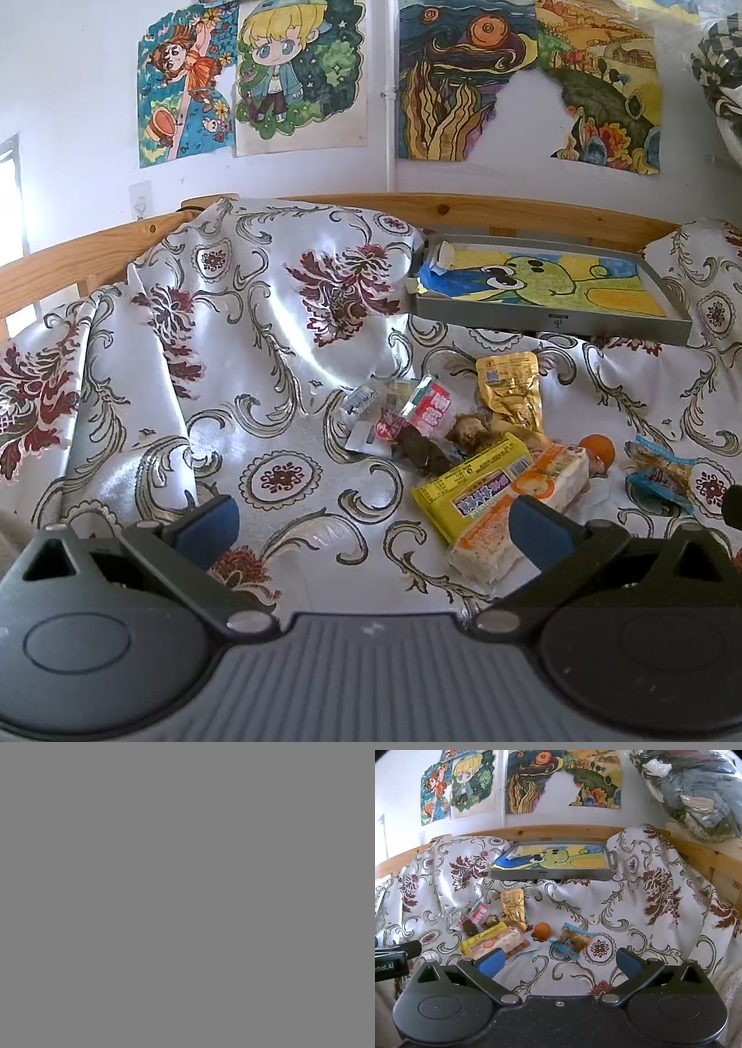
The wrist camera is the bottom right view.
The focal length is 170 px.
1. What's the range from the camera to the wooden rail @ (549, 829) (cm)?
65.1 centimetres
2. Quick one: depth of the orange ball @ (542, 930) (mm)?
342 millimetres
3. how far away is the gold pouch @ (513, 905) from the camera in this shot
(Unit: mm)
387 millimetres
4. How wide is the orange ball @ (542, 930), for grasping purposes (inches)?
1.5 inches
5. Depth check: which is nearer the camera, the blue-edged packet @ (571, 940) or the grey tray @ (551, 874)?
The blue-edged packet
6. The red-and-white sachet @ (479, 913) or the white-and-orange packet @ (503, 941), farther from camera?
The red-and-white sachet
